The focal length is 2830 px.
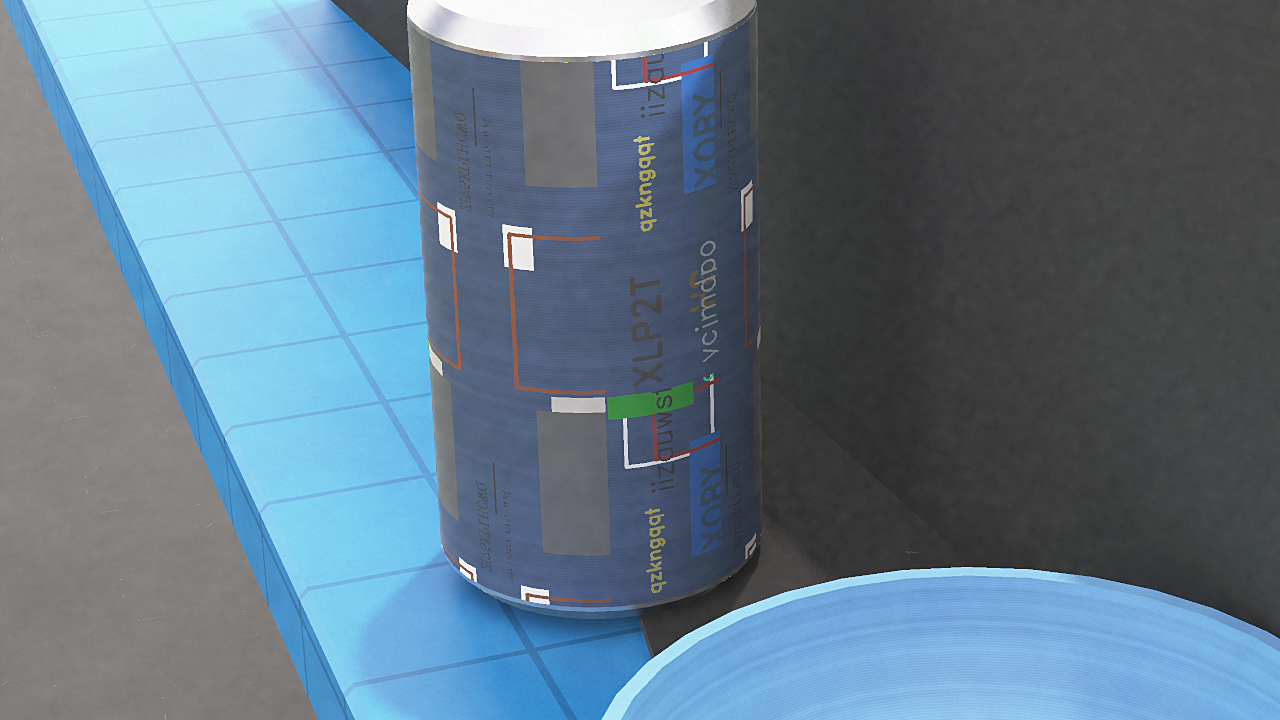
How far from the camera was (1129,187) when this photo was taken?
0.490m

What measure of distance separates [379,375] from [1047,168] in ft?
0.688

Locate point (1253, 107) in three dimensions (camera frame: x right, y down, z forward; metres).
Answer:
(0.098, -0.040, 0.451)

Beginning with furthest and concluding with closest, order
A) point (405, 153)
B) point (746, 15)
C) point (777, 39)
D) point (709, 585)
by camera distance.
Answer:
1. point (405, 153)
2. point (777, 39)
3. point (709, 585)
4. point (746, 15)

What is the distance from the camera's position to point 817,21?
593 millimetres

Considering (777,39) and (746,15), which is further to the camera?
(777,39)

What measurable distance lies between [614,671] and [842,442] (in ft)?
0.329

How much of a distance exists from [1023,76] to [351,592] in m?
0.173

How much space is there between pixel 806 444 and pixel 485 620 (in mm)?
97

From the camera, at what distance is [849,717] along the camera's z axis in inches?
19.26

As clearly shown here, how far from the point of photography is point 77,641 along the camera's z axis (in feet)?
7.644

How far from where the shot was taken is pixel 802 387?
2.090 ft

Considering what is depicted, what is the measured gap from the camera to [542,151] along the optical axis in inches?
20.22

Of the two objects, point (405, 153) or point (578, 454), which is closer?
point (578, 454)

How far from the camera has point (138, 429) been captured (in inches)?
105.73

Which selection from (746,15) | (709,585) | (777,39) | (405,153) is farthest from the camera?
(405,153)

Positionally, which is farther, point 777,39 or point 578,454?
point 777,39

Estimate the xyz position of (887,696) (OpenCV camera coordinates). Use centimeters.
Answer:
(4.3, 5.8, 49.2)

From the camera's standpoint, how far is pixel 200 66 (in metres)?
0.878

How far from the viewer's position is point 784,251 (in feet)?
2.073

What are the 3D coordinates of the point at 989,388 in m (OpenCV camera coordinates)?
(0.068, 0.006, 0.553)

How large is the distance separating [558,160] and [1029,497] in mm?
114

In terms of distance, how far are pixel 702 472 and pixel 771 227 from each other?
0.338ft
